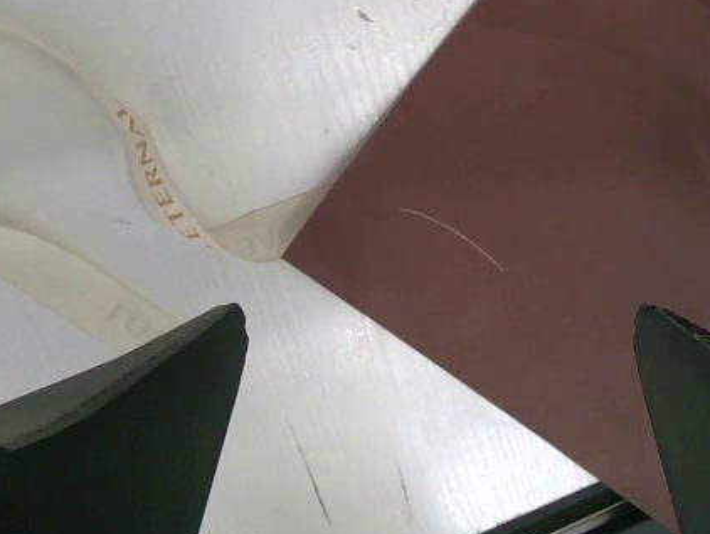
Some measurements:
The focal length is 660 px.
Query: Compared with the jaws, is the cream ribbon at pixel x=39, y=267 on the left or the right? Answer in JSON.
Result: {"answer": "left"}
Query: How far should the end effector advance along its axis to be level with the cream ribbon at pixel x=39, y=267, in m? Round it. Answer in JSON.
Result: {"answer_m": 0.08}
